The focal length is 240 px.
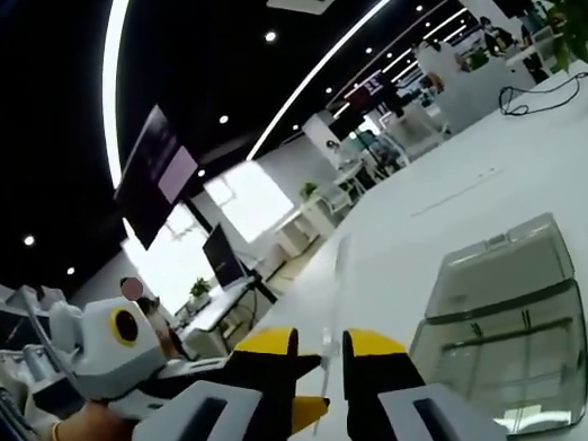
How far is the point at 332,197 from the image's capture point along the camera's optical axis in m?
3.834

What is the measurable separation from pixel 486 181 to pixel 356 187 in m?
3.425

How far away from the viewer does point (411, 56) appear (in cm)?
435.7

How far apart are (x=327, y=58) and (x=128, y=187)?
4335 millimetres

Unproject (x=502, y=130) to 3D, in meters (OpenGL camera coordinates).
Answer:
(0.615, 0.279, -0.469)

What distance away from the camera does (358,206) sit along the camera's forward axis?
43.94 inches

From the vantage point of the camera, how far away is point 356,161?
13.606 ft

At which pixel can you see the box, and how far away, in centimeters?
(511,319), 12.7 centimeters

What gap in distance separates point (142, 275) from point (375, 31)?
679.0 centimetres

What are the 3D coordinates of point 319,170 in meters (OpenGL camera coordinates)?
(0.606, 1.214, -5.714)

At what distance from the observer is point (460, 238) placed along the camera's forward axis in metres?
0.318

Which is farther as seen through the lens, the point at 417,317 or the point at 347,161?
the point at 347,161

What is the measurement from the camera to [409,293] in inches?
12.39

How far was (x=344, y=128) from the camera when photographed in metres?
3.739

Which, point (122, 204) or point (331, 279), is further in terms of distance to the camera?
point (122, 204)

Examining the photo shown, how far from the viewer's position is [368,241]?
0.627m

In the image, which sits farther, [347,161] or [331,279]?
[347,161]

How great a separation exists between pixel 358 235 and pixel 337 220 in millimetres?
3300
